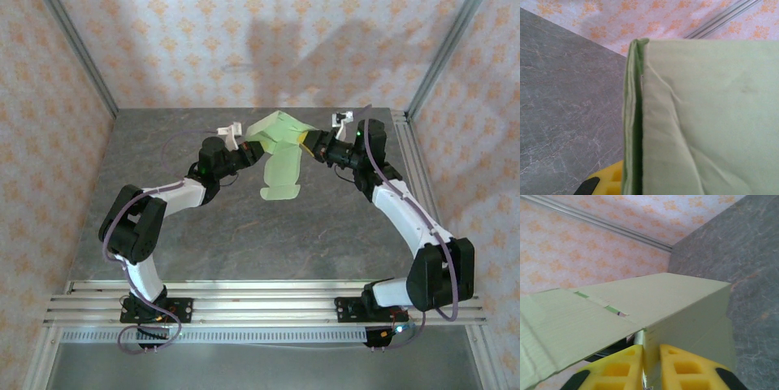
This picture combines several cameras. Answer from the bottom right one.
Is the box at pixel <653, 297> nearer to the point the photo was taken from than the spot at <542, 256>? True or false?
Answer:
true
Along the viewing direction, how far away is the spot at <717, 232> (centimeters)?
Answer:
approx. 53.2 cm
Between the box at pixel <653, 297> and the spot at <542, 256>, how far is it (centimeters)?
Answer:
approx. 74.8 cm
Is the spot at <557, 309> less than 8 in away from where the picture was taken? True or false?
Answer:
true
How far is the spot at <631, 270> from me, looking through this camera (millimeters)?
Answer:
approx. 819 mm
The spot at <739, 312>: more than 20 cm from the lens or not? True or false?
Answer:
true
